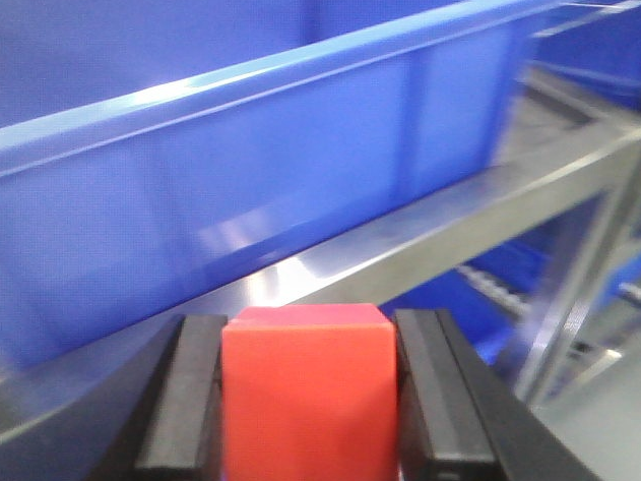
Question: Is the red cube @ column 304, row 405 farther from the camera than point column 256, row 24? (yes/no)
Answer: No.

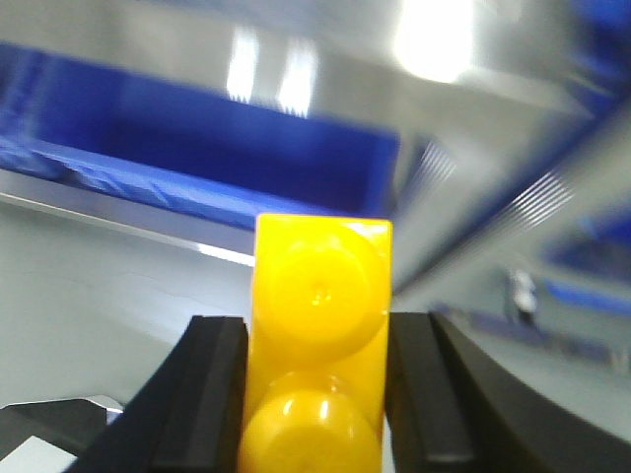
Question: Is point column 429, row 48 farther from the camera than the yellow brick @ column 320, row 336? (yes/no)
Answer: Yes.

